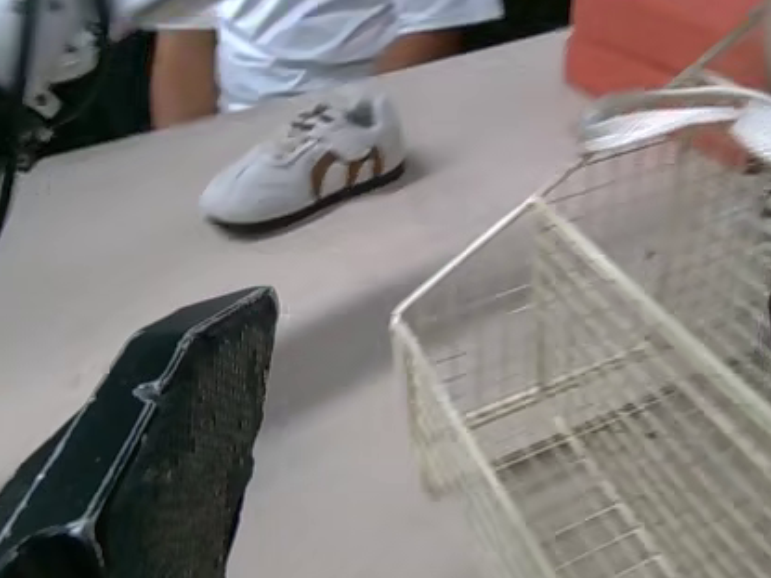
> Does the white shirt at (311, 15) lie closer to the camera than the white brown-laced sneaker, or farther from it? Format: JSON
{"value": "farther"}
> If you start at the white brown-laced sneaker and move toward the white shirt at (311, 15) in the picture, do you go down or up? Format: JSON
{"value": "up"}
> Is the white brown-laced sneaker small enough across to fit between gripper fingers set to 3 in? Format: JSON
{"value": true}
